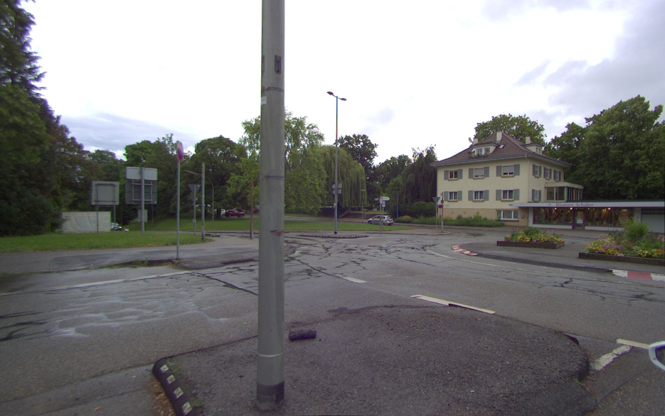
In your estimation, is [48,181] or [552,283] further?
[48,181]

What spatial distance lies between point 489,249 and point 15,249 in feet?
53.8

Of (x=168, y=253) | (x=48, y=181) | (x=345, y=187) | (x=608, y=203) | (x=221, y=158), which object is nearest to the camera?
(x=168, y=253)

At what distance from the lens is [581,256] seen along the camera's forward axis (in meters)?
11.4

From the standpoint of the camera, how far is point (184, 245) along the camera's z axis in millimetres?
13184

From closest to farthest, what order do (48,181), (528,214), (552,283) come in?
(552,283) < (48,181) < (528,214)

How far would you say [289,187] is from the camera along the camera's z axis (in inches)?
1780

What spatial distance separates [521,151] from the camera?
4392 centimetres

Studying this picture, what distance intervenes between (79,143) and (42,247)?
200 feet

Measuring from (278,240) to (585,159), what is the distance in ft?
206

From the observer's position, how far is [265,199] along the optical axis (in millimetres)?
2255

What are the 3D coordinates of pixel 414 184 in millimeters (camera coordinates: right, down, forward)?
(13537, -4314, 58548)

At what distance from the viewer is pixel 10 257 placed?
9.58 m

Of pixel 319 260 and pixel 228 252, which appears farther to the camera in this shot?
pixel 228 252

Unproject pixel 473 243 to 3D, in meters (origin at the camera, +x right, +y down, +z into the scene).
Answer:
(6.66, 1.52, 16.38)

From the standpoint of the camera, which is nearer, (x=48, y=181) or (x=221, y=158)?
(x=48, y=181)

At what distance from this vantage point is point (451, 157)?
5260 centimetres

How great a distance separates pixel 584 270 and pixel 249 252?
402 inches

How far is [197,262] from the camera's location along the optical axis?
939cm

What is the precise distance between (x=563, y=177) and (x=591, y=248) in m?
51.9

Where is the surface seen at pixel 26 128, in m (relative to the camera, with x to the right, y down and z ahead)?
(-8.92, -2.28, 9.85)

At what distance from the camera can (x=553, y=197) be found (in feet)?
154

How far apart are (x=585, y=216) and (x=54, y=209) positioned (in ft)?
169
